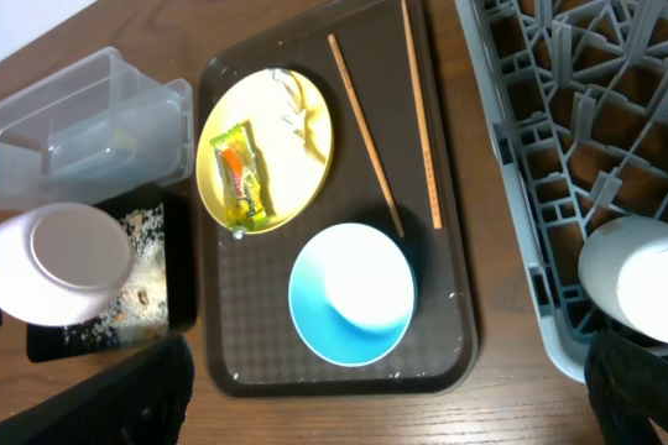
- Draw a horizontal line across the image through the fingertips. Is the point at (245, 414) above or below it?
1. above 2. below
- 2
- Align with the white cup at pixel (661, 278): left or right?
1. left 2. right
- 2
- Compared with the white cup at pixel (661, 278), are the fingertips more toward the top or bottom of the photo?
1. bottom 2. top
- 1
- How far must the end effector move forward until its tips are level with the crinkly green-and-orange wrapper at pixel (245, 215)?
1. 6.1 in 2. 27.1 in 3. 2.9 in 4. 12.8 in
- 4
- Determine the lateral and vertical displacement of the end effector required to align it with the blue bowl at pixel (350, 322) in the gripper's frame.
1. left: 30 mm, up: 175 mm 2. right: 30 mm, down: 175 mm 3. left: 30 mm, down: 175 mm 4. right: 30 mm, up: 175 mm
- 3
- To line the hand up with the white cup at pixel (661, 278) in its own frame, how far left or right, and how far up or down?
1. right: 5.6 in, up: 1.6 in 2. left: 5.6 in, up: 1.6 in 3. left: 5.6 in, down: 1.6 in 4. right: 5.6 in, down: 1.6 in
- 4
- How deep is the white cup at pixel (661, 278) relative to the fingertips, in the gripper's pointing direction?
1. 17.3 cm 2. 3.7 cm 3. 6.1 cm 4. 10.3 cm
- 4
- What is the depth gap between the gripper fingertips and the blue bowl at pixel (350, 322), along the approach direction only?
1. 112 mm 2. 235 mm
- 2
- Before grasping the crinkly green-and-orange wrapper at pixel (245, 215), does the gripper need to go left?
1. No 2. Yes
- 2
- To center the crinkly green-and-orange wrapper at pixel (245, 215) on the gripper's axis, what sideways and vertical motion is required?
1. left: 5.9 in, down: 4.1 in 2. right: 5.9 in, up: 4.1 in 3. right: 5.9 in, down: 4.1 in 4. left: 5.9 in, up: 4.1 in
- 1
